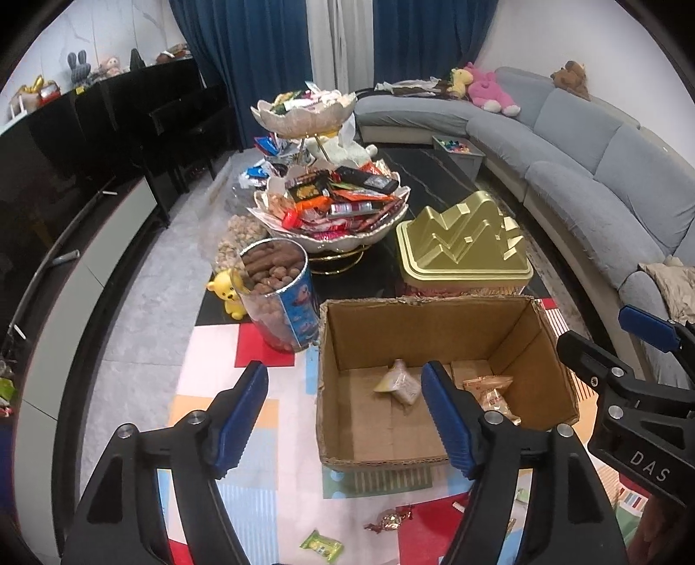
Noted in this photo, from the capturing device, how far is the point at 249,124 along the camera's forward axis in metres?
1.960

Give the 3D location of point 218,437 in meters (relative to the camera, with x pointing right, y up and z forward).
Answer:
(-0.037, -0.042, 0.065)

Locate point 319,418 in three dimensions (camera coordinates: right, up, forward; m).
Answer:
(-0.018, -0.089, 0.179)

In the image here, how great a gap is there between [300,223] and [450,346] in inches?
11.42

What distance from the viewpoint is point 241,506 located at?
24.2 centimetres

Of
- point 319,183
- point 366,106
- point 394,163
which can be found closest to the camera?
point 319,183

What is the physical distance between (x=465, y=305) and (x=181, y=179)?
7.006 ft

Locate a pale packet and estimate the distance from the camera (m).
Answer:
(402, 383), 0.308 m

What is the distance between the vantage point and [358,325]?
0.274 metres

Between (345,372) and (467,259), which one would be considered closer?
(467,259)

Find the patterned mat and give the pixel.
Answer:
(190, 407)

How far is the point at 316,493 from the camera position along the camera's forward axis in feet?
0.851

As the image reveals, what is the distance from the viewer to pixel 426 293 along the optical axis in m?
0.348

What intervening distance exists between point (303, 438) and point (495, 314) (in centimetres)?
27.7

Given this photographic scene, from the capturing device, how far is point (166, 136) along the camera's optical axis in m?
1.097

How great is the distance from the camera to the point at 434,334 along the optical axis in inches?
11.31

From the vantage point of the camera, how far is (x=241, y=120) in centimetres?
191.4

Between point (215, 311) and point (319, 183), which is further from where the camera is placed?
point (319, 183)

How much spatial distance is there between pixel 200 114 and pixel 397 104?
1.403 m
